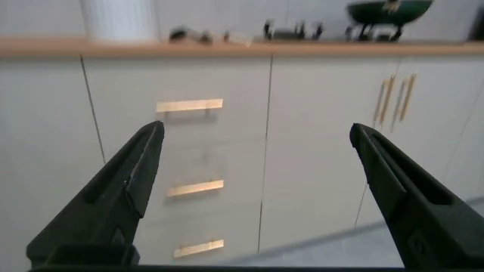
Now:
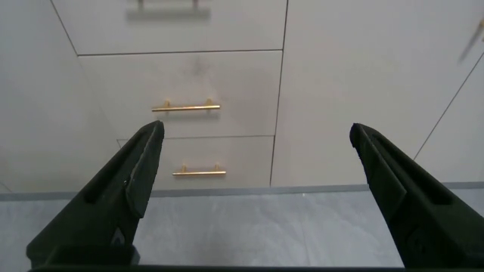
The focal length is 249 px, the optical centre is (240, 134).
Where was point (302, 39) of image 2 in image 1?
[280, 129]
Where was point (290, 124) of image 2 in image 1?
[273, 191]
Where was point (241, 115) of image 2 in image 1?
[236, 189]
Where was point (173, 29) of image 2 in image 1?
[190, 128]
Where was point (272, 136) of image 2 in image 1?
[260, 203]
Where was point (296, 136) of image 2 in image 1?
[277, 201]
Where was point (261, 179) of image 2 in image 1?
[250, 246]
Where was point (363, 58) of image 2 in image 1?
[318, 138]
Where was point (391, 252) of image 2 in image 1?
out of view
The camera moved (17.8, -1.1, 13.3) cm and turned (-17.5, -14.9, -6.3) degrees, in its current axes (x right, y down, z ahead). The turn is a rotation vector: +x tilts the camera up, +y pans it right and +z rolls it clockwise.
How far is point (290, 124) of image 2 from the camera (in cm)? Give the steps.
Same point in image 1: (273, 191)
Lens distortion: small
Corrected for the turn = (273, 191) rotated by (17.5, 14.9, 6.3) degrees = (339, 122)
Parallax in x = 339 - 290 = 49 px
Pixels from centre = 339 - 240 = 99 px
Depth = (focal length × move right - pixels from centre × move ahead) / parallax = (249 × 17.8 - 99 × 13.3) / 49 = (4432.2 - 1316.7) / 49 = 3115.5 / 49 = 63.6 cm
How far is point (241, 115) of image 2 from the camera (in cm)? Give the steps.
Same point in image 1: (236, 189)
Lens distortion: small
Corrected for the turn = (236, 189) rotated by (17.5, 14.9, 6.3) degrees = (300, 115)
Parallax in x = 300 - 241 = 59 px
Pixels from centre = 300 - 240 = 60 px
Depth = (focal length × move right - pixels from centre × move ahead) / parallax = (249 × 17.8 - 60 × 13.3) / 59 = (4432.2 - 798) / 59 = 3634.2 / 59 = 61.6 cm
